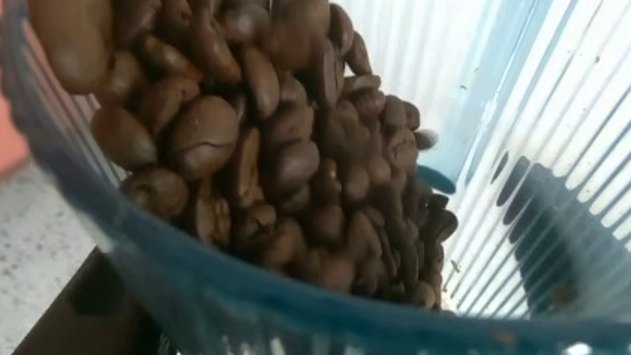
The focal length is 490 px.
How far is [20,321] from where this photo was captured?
212 millimetres

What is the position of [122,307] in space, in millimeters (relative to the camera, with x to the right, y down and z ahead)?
(-31, 21, 78)

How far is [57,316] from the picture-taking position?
75 millimetres

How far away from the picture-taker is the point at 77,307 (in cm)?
7.8

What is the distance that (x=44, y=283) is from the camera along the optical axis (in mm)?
224

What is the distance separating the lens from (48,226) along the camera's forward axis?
218mm

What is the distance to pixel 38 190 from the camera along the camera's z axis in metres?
0.206

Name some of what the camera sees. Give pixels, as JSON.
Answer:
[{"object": "cup", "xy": [543, 217]}]

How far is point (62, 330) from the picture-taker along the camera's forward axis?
7.3cm

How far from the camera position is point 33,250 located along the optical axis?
0.692 ft

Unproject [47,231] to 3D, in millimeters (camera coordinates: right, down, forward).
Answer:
(-121, 24, 218)
